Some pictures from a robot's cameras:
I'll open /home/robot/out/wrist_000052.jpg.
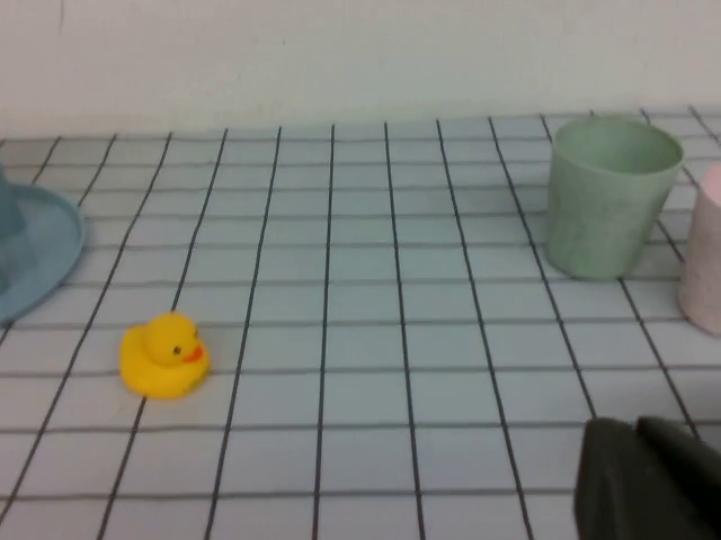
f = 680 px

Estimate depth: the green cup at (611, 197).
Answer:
The green cup at (611, 197) sits about 37 centimetres away.
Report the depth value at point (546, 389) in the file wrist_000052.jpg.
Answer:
About 35 centimetres from the camera.
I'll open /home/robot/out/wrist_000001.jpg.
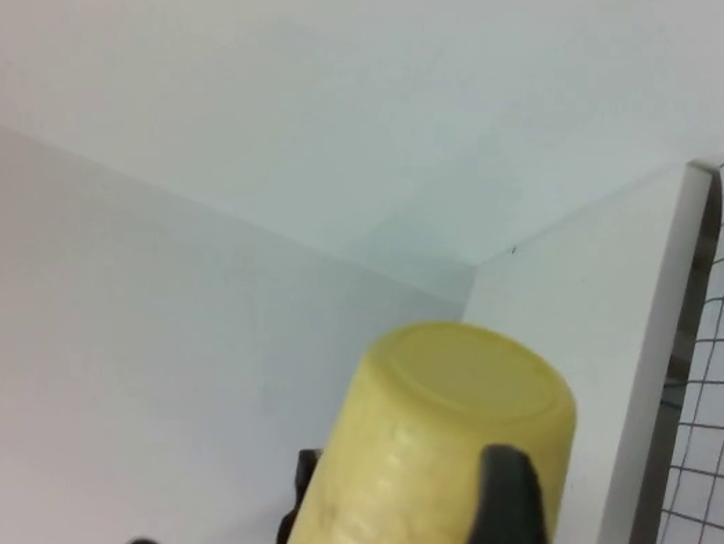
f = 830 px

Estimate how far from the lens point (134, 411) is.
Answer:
Estimated at 128 centimetres.
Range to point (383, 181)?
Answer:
Approximately 110 centimetres.
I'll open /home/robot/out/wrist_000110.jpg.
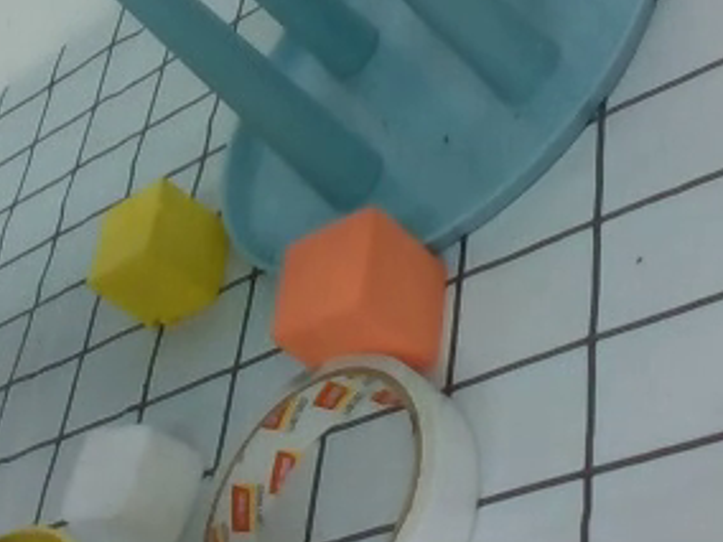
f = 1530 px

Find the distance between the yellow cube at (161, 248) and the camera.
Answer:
Roughly 47 centimetres from the viewpoint.
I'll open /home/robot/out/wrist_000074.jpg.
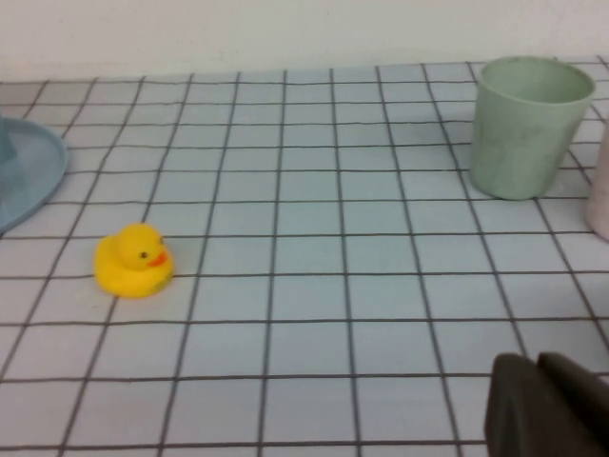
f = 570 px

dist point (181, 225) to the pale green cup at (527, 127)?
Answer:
I'd say 23 centimetres.
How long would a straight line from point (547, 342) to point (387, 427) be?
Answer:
The distance is about 10 centimetres.
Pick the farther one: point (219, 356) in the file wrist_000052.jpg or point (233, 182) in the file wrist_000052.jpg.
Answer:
Point (233, 182) in the file wrist_000052.jpg is farther.
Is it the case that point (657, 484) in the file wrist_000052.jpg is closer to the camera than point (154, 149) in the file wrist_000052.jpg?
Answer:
Yes.
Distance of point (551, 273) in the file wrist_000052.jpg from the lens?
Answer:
About 43 centimetres from the camera.
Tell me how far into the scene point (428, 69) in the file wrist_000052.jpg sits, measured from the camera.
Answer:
It's 55 centimetres away.
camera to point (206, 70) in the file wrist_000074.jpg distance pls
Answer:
Roughly 55 centimetres from the viewpoint.
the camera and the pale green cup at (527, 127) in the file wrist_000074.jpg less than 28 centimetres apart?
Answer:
No.
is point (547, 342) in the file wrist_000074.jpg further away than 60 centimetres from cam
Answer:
No.
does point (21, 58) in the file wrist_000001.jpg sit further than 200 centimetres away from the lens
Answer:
No.
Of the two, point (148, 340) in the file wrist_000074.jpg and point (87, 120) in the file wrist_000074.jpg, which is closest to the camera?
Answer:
That would be point (148, 340) in the file wrist_000074.jpg.
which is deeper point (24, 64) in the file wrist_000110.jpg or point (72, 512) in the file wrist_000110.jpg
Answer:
Point (24, 64) in the file wrist_000110.jpg is the farther one.
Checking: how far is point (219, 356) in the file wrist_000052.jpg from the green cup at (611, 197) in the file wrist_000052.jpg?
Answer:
That's roughly 23 centimetres.
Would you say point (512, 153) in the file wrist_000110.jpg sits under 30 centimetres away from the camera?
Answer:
No.
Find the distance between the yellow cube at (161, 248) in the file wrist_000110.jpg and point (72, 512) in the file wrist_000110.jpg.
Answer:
approx 9 centimetres
